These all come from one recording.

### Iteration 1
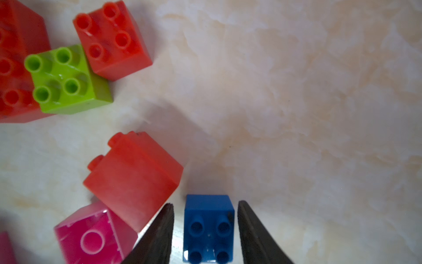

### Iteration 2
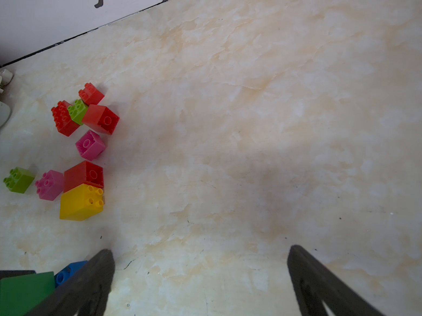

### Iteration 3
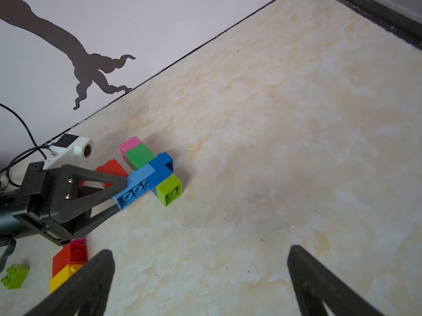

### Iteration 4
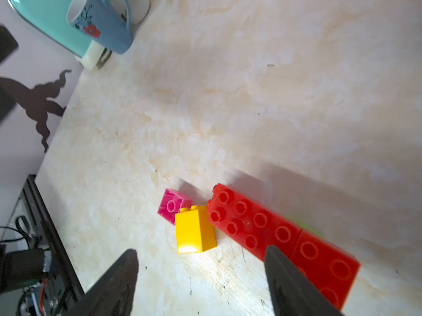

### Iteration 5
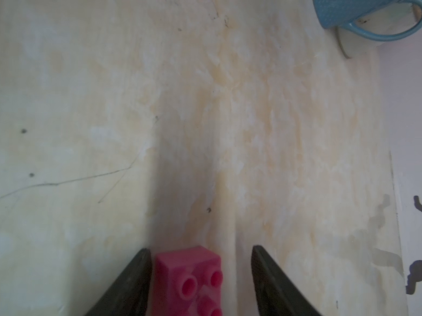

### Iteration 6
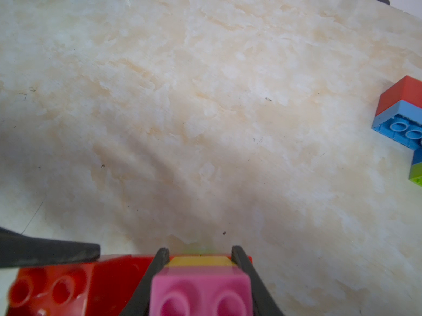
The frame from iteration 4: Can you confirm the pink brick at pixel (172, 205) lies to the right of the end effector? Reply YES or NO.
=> NO
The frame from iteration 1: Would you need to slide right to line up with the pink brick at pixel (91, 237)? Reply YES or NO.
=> NO
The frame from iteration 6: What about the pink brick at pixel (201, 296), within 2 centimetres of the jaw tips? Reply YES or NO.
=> NO
